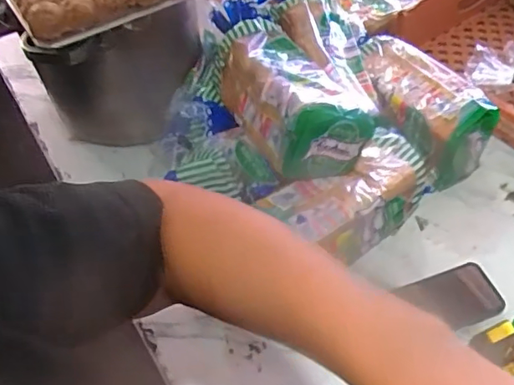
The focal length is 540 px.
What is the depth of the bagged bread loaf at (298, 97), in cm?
78.5
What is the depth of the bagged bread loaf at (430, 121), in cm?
88.9
